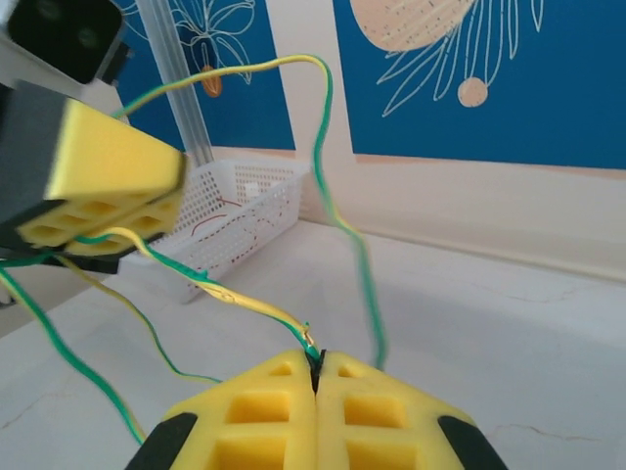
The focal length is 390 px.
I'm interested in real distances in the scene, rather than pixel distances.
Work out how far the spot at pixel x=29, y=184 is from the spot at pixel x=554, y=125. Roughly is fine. 49 centimeters.
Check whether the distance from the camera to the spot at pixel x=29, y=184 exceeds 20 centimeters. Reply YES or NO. NO.
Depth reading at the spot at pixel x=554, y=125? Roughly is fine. 43 centimeters.
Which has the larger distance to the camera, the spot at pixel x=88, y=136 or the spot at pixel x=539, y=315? The spot at pixel x=539, y=315.
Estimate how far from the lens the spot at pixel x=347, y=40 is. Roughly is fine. 54 centimeters.
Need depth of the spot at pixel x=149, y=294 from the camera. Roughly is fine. 60 centimeters.
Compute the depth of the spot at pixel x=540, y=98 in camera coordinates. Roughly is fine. 43 centimeters.
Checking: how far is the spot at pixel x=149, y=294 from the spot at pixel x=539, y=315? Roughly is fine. 53 centimeters.
